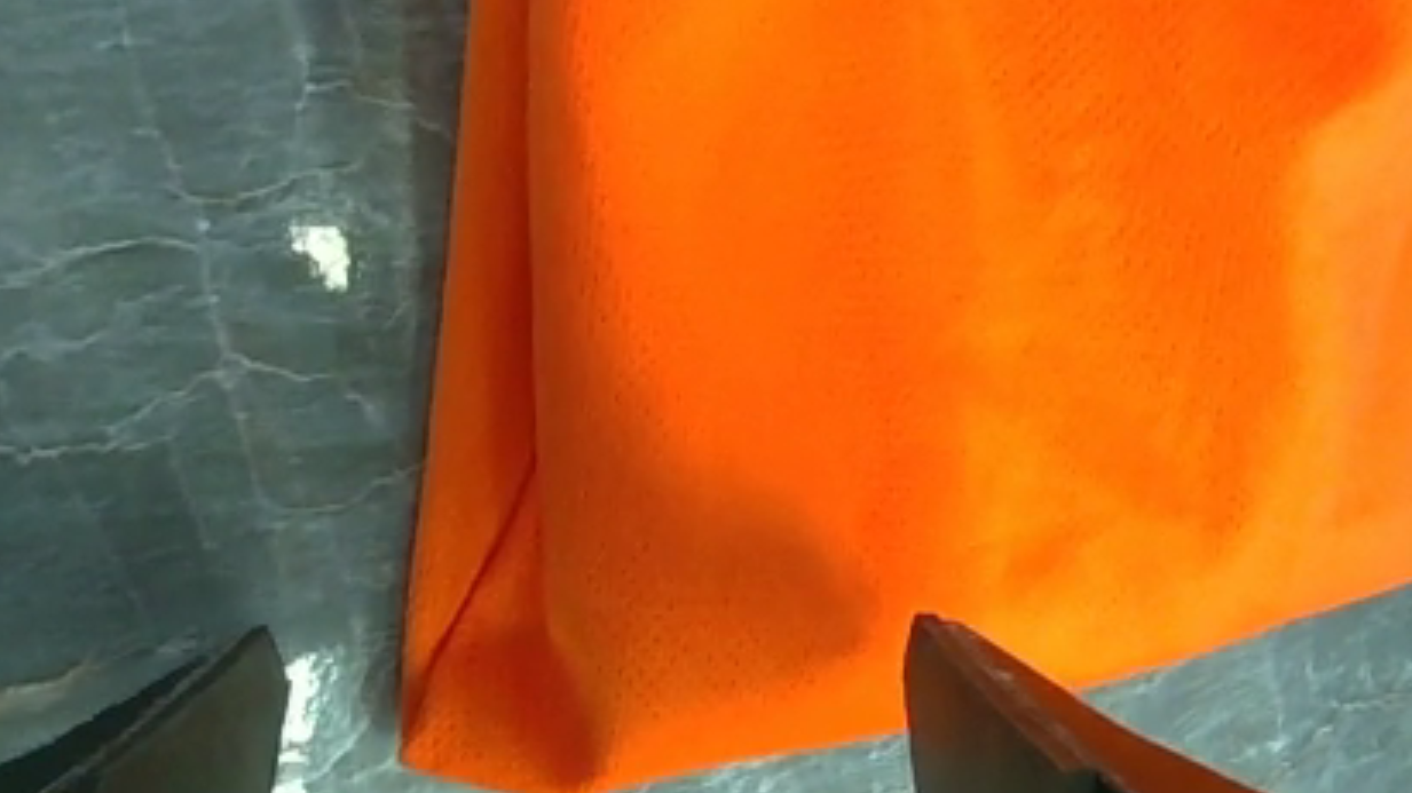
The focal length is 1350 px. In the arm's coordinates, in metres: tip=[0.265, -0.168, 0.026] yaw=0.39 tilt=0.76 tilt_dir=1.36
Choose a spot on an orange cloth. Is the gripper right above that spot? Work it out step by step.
Orange cloth: pixel (1042, 90)
Where the gripper would land: (585, 661)
Gap right in the picture: about 0.061 m
Gap up in the picture: about 0.061 m
Picture right, in the arm's axes = (cos(yaw), sin(yaw)) = (cos(0.39), sin(0.39)) = (0.925, 0.380)
Picture up, in the arm's axes = (-sin(yaw), cos(yaw)) = (-0.380, 0.925)
Move = gap right * picture right + gap up * picture up = 0.061 * (0.925, 0.380) + 0.061 * (-0.380, 0.925) = (0.033, 0.080) m
New position = tip + move = (0.265, -0.168) + (0.033, 0.080) = (0.298, -0.088) m
Distance to move = sqrt(0.033^2 + 0.080^2) = 0.087 m
Lined up (within 0.02 m)? 0.087 >= 0.02, so no
